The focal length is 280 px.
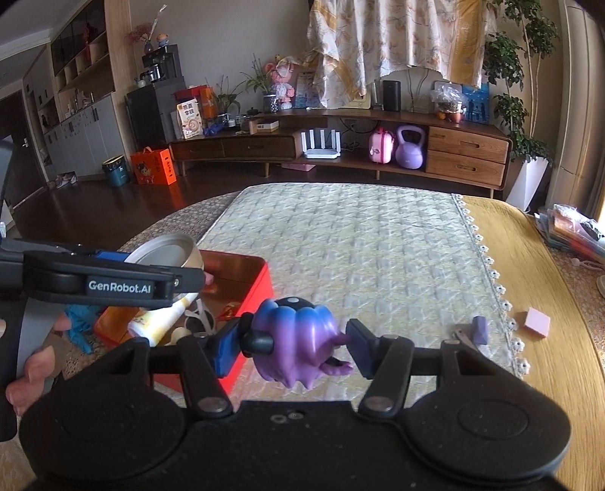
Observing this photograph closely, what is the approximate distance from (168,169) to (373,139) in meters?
1.627

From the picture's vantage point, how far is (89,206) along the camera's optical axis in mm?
2139

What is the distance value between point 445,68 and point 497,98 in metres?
0.398

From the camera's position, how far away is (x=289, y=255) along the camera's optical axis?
0.458 m

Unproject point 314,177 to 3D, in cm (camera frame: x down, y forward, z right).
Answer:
(-55.6, 189.1, 11.9)

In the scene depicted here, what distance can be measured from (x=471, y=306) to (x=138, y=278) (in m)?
0.383

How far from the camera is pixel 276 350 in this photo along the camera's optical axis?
114 millimetres

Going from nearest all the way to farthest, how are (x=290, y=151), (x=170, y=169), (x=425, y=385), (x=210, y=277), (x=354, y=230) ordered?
(x=425, y=385), (x=210, y=277), (x=354, y=230), (x=290, y=151), (x=170, y=169)

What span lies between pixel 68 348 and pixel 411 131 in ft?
5.817

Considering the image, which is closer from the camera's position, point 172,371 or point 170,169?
point 172,371

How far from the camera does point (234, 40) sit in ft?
5.416

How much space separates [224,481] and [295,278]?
1.242ft

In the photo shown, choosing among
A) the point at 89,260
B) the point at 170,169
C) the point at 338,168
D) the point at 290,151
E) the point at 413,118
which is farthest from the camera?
the point at 170,169

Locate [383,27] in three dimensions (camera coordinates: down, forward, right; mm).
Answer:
(-1370, 1195, 512)

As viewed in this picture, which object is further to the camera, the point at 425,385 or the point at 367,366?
the point at 425,385

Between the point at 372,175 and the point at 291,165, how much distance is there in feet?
1.975

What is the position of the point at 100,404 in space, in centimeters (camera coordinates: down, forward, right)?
(3.4, 4.7, -4.5)

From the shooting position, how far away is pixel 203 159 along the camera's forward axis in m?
2.051

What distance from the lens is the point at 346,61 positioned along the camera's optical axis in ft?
4.710

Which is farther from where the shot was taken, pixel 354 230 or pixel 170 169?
pixel 170 169

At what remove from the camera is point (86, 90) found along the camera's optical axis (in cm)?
228.1

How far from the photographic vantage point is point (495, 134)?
1.197m

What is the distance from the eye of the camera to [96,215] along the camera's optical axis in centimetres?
194.0
